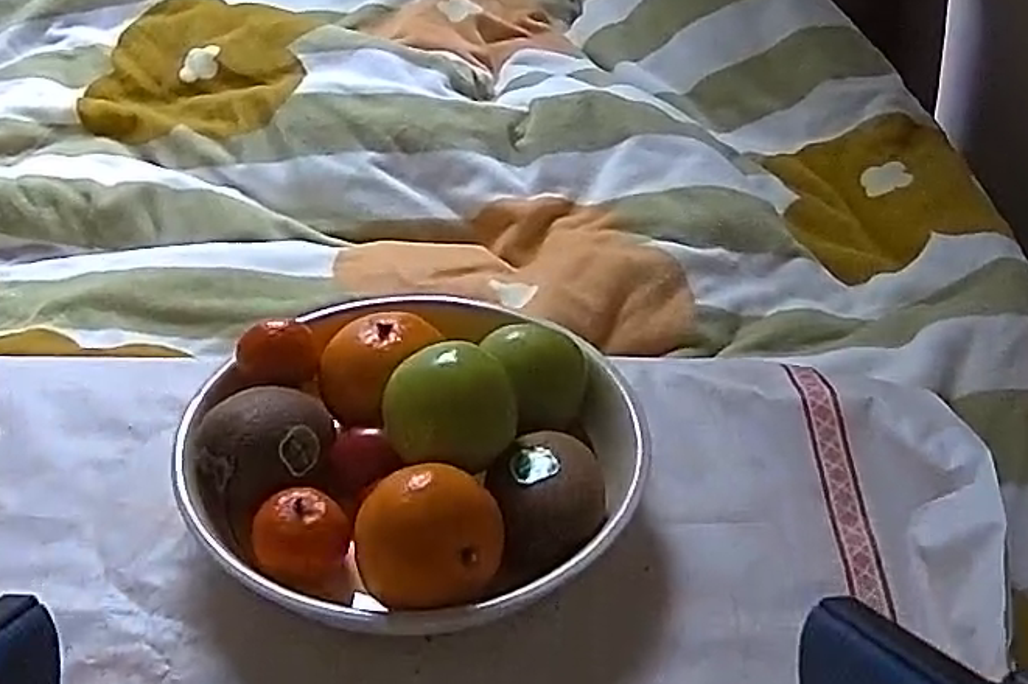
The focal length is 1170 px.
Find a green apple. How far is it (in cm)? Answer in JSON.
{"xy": [450, 397], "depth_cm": 46.7}
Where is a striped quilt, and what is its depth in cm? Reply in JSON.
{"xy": [657, 145], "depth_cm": 103.7}
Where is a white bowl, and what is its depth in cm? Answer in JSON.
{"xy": [615, 432], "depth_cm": 50.4}
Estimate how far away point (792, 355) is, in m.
0.846
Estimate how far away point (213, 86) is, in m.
1.173
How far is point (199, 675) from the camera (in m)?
0.438
